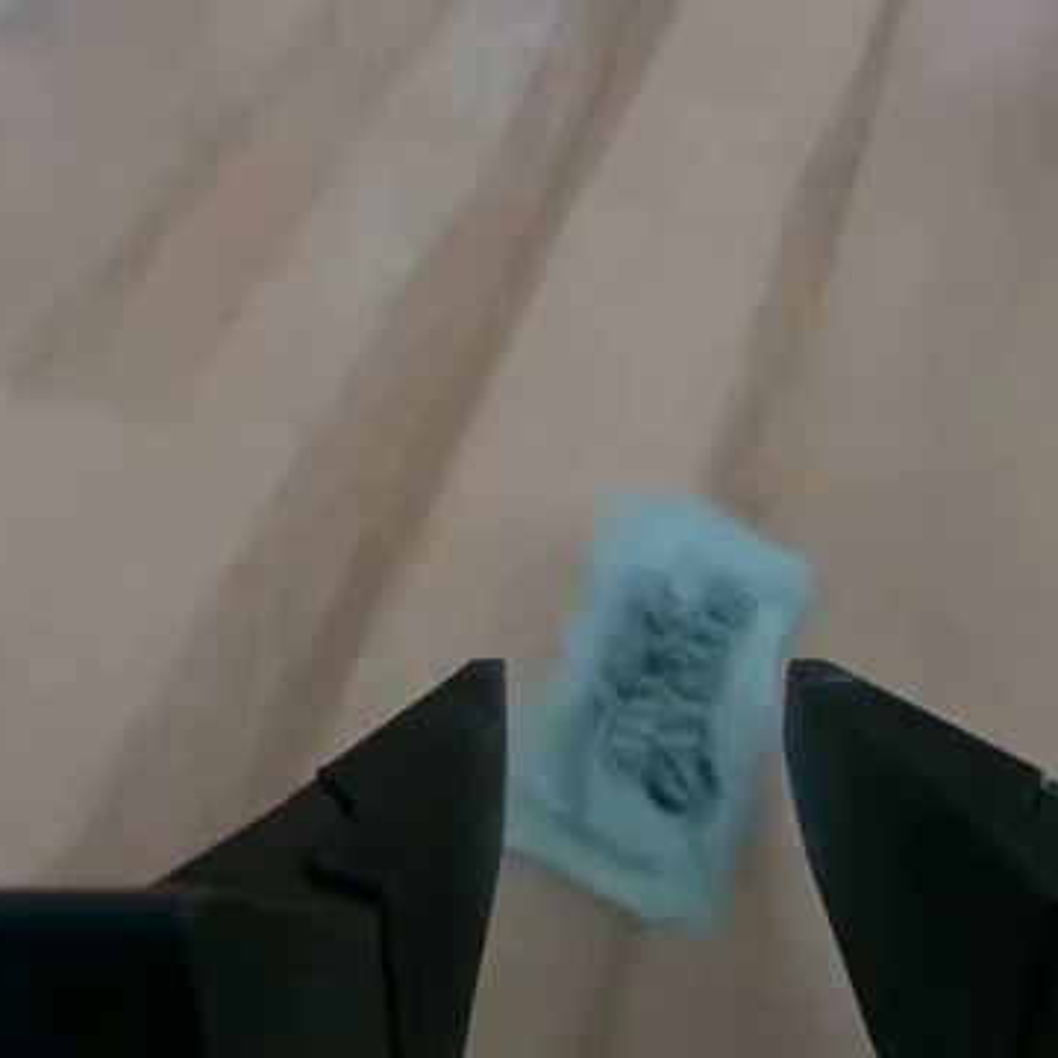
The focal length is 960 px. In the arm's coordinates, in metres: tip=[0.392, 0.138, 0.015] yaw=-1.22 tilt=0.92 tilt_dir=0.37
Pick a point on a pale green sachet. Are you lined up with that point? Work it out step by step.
Pale green sachet: pixel (656, 706)
Spot straight below the gripper: (638, 742)
Offset right in the image ≈ 0.003 m
Offset up in the image ≈ 0.005 m
Image right, in the arm's axes = (cos(yaw), sin(yaw)) = (cos(-1.22), sin(-1.22)) = (0.344, -0.939)
Image up, in the arm's axes = (-sin(yaw), cos(yaw)) = (0.939, 0.344)
Move = offset right · image right + offset up · image up = 0.003 · (0.344, -0.939) + 0.005 · (0.939, 0.344) = (0.006, -0.001) m
Goal = tip + move = (0.392, 0.138) + (0.006, -0.001) = (0.398, 0.137) m
Length of the move = √(0.006² + (-0.001)²) = 0.006 m
Lined up (within 0.02 m)? 0.006 < 0.02, so yes
